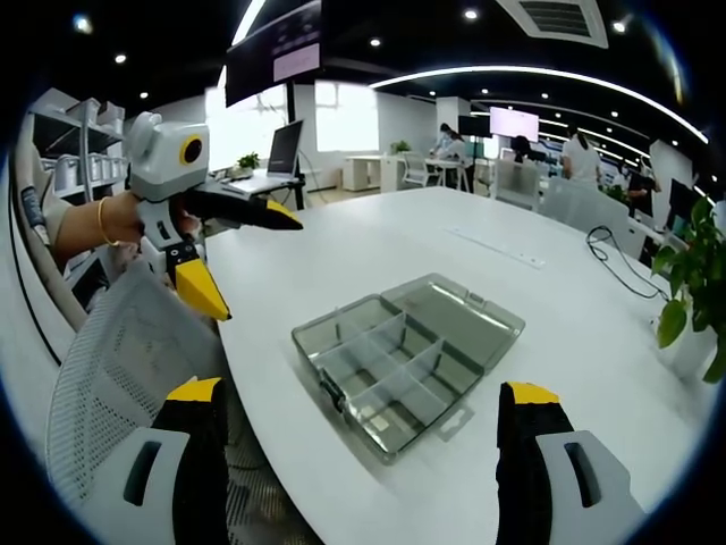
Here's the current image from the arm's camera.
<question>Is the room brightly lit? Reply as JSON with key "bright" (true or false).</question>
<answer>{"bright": true}</answer>
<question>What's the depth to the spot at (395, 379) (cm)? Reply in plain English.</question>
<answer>I'd say 18.8 cm.</answer>
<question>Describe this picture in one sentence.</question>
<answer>An open, empty plastic compartment box sits on a white table in an office, with a hand holding a yellow-tipped gripper on the left and people in the background.</answer>
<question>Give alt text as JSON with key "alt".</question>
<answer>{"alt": "Fisheye view of an open, translucent divided box on a white office table, with yellow-tipped grippers nearby"}</answer>
